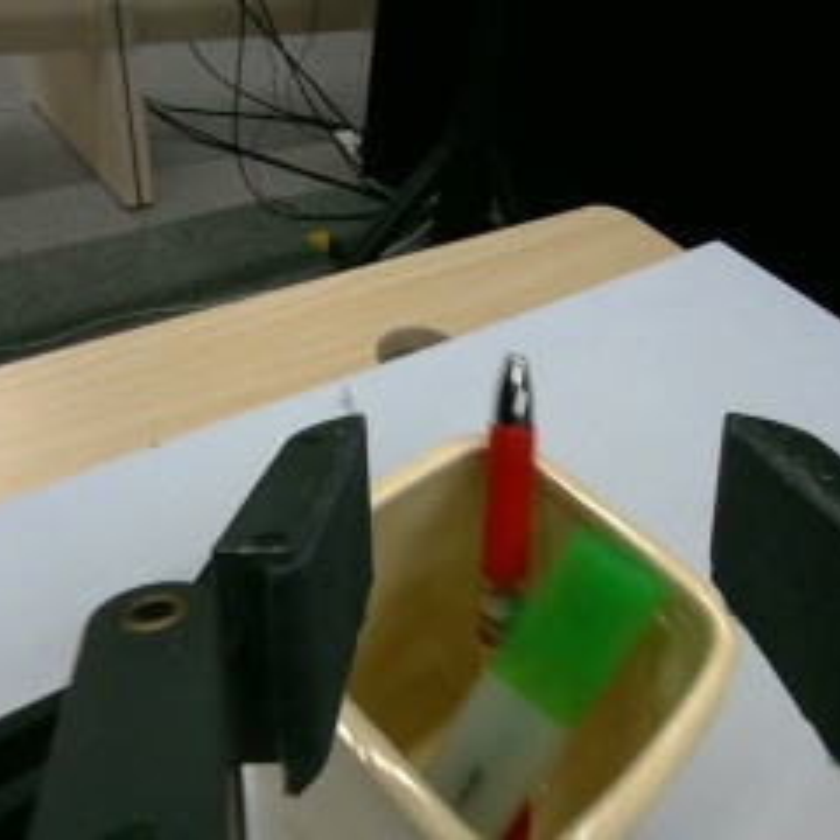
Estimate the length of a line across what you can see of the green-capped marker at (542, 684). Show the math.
Physical size ≈ 2.2 cm
Edges: (497, 653), (583, 712)
Apparent size = √((583 - 497)² + (712 - 653)²) = 104 px
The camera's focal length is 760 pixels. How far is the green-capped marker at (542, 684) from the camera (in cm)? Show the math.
Depth = focal length · physical size / apparent size = 760 · 2.2 / 104 = 16.1 cm
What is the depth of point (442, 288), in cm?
47.0
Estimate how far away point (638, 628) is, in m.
0.158
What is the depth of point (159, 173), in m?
1.784
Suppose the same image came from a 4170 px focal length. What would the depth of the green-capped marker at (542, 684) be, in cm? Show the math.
Depth = focal length · physical size / apparent size = 4170 · 2.2 / 104 = 88.2 cm
